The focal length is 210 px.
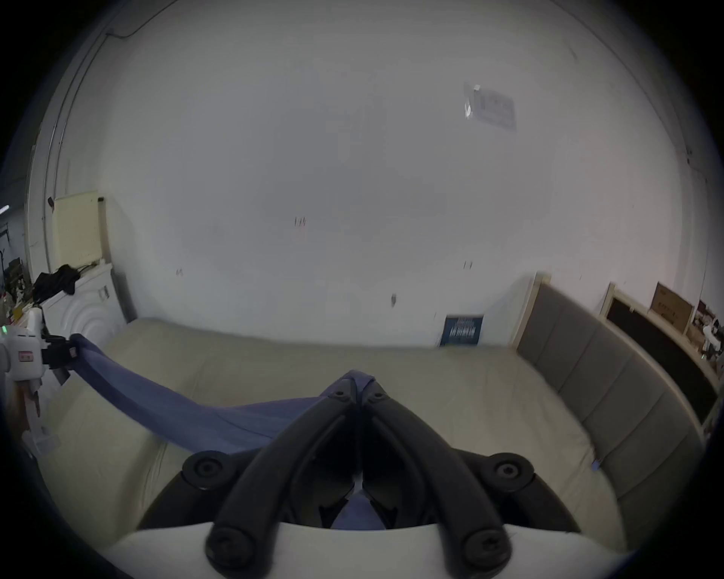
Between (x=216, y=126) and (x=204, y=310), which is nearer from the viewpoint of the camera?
(x=216, y=126)

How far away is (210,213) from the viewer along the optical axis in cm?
67.0

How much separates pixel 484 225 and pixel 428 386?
58.9 centimetres

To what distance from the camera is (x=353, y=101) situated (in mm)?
527

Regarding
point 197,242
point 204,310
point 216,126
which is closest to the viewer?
point 216,126

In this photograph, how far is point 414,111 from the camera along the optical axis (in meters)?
0.536

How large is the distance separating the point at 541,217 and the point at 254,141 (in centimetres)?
113.7

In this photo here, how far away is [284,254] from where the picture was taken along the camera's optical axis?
729mm

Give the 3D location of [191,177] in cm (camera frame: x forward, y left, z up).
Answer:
(60.9, 69.7, 46.0)

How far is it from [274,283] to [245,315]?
0.726 feet

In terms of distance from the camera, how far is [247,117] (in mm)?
535

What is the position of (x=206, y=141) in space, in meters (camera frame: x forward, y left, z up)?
(0.558, 0.613, 0.585)

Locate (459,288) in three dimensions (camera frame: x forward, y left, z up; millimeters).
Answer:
(765, -370, 6)

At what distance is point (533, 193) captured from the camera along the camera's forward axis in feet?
1.996

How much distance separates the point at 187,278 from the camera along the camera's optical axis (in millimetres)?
771

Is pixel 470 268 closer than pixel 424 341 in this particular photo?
Yes

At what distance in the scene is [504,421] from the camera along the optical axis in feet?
1.423

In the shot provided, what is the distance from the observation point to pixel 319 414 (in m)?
0.075

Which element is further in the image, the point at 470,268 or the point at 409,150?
the point at 470,268

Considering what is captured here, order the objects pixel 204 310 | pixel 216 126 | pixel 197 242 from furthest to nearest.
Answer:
pixel 204 310
pixel 197 242
pixel 216 126

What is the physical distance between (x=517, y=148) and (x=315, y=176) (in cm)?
76.1

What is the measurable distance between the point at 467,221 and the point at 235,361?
96.3 cm

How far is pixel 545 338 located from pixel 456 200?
0.598m
